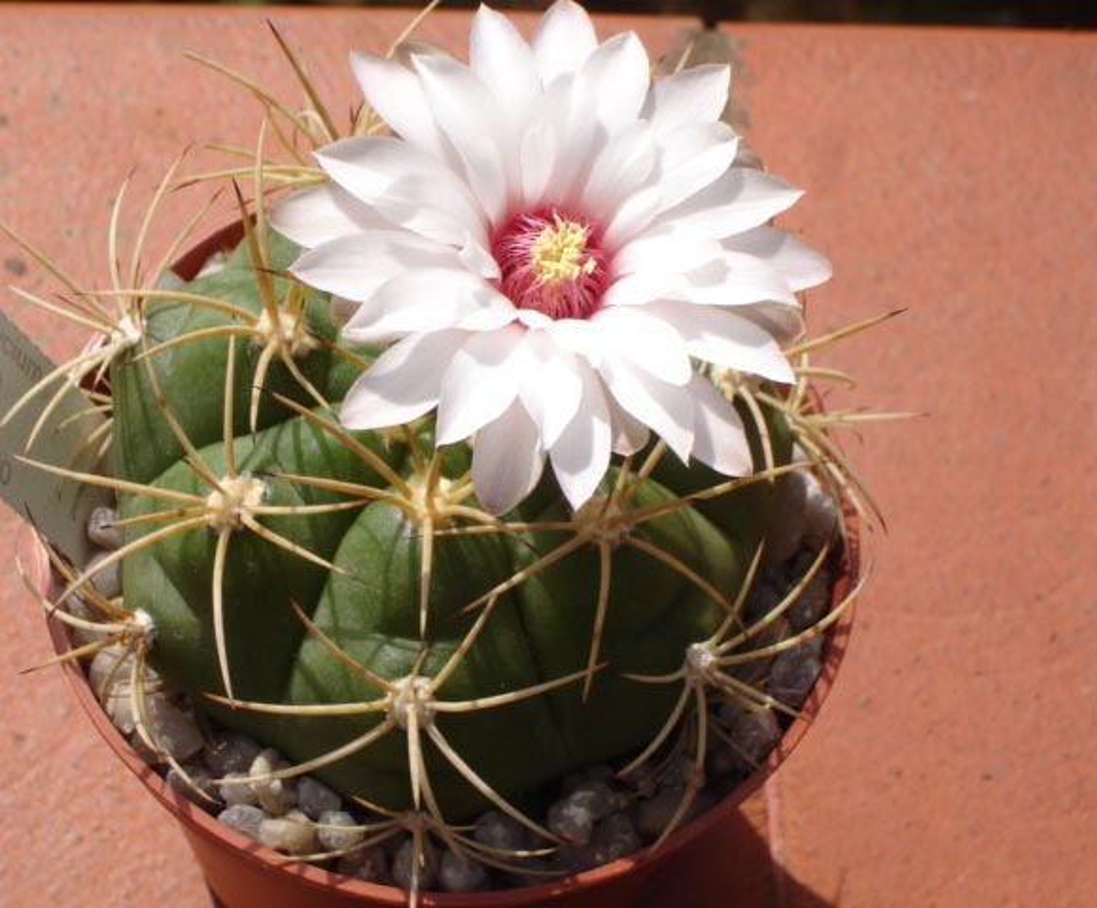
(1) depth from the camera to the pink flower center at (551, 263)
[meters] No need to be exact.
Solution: 0.25 meters, roughly.
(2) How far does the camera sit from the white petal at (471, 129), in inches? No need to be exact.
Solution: The depth is 10 inches.
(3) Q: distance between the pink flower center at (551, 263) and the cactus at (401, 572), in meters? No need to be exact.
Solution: Straight line: 0.04 meters.
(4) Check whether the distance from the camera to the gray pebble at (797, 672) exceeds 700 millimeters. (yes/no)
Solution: no
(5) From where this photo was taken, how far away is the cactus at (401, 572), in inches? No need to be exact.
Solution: 10 inches.
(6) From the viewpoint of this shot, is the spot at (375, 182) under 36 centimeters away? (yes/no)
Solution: yes
